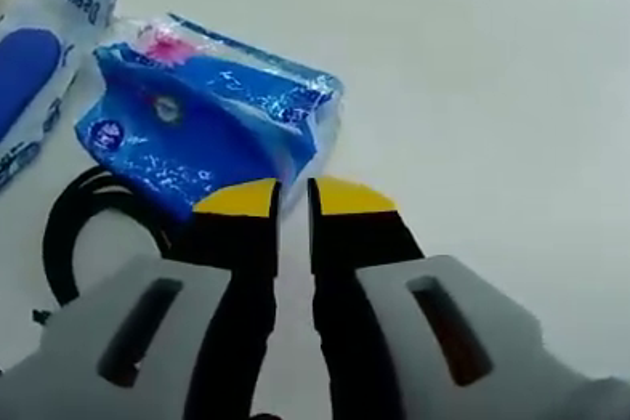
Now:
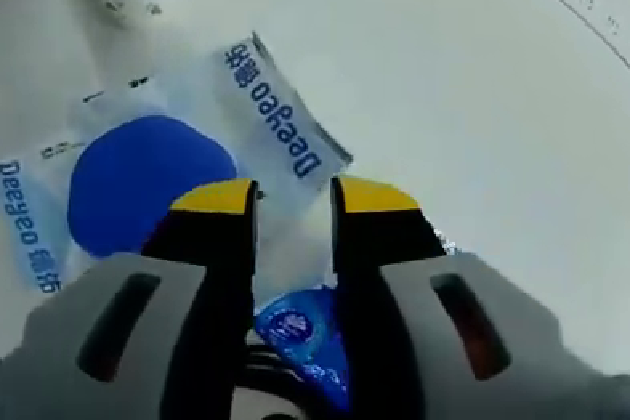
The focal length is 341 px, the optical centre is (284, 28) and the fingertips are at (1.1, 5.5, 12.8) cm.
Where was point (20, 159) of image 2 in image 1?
out of view
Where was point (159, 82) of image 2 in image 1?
[10, 14]
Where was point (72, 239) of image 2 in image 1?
out of view
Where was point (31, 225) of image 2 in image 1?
out of view
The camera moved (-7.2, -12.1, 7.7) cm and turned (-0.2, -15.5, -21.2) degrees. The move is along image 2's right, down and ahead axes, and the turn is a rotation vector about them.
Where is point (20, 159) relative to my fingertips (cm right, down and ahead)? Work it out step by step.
Same point in image 1: out of view, so can't triangulate
Estimated depth ~ 16.3 cm
Right of the camera ~ -17.6 cm
Down from the camera ~ 8.7 cm
From the fingertips = (right, down, depth) - fingertips = (-17.6, 8.7, 16.3) - (1.1, 5.5, 12.8) = (-18.7, 3.2, 3.5) cm
Would the fingertips close on that exact spot? no
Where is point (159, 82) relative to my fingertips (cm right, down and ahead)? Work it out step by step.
Same point in image 1: (10, 14)
Lens distortion: too large to triangulate
Estimated depth ~ 20.6 cm
Right of the camera ~ -8.0 cm
Down from the camera ~ 3.5 cm
From the fingertips = (right, down, depth) - fingertips = (-8.0, 3.5, 20.6) - (1.1, 5.5, 12.8) = (-9.1, -2.0, 7.8) cm
Would the fingertips close on that exact spot? no
